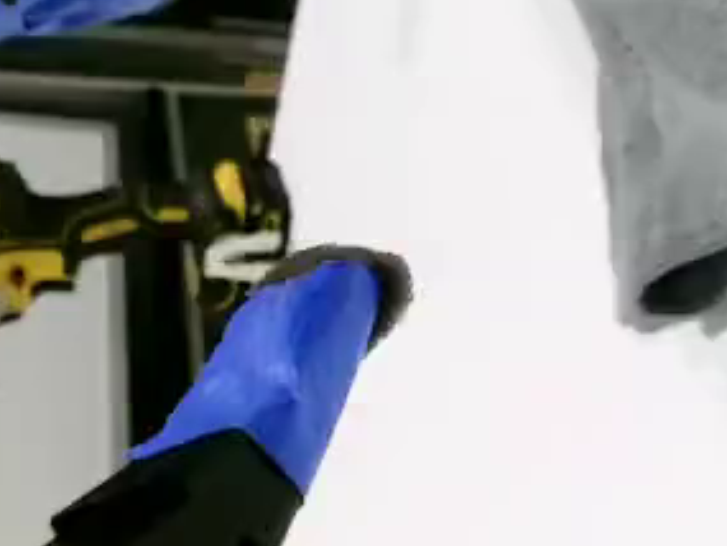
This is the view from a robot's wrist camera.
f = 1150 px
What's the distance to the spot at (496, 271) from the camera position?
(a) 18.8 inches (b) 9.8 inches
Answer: (a)
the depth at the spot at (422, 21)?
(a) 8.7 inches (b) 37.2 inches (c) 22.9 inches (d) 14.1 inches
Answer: (c)
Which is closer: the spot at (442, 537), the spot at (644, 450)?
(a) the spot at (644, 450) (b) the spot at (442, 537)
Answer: (a)
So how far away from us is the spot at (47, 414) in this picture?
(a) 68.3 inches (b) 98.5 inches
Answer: (b)
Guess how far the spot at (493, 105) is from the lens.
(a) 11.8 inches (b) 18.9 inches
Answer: (b)
